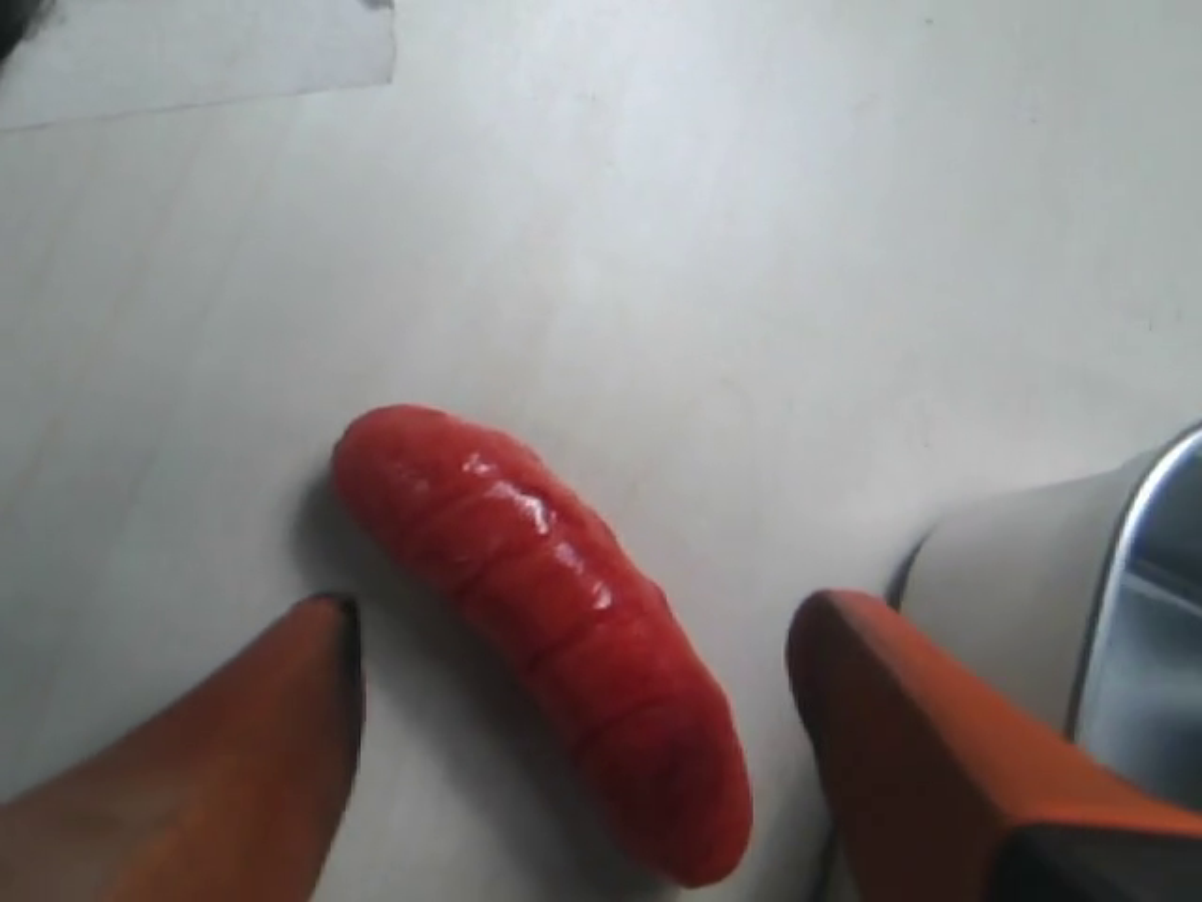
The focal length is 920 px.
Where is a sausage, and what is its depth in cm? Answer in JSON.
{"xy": [457, 498], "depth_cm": 14.2}
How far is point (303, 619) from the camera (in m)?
0.104
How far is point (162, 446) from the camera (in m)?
0.149
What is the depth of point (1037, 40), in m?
0.226
